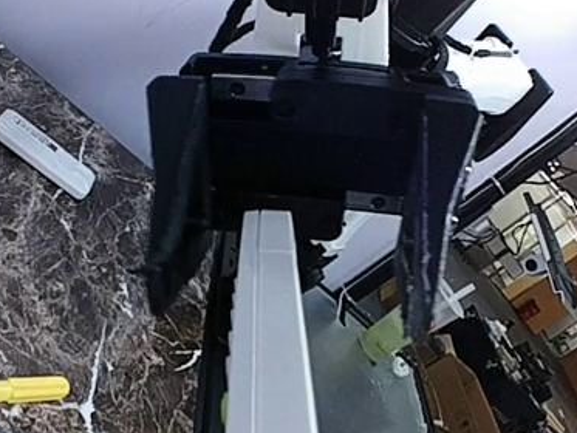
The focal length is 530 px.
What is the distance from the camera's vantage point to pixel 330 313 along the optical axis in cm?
90.7

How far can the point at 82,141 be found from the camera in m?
0.639

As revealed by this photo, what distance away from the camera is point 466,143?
16.1 cm

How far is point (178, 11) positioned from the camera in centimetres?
69.7

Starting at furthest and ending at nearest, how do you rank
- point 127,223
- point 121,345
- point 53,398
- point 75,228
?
point 127,223
point 75,228
point 121,345
point 53,398

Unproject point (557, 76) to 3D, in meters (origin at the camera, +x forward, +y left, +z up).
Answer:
(0.753, -0.426, 0.228)

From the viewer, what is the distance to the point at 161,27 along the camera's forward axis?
2.316 ft

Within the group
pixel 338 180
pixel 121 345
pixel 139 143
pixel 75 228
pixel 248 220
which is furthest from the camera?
pixel 139 143

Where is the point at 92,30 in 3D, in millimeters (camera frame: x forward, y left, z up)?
(701, 279, 274)

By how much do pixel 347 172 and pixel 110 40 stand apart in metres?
0.627

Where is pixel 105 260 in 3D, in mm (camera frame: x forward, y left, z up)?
(532, 191, -44)

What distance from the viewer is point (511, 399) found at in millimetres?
3276

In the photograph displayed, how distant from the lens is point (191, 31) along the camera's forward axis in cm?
71.3

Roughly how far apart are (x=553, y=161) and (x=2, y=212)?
812 mm

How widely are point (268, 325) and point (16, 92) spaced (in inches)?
23.97

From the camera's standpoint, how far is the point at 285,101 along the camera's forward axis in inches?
7.08

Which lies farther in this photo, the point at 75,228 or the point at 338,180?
the point at 75,228

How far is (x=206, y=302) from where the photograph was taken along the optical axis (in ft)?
2.091

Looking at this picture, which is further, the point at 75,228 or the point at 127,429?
the point at 75,228

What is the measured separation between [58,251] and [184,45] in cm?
37.3

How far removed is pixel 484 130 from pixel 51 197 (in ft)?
1.468

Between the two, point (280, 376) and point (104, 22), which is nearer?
point (280, 376)

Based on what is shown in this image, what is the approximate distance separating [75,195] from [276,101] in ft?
1.431
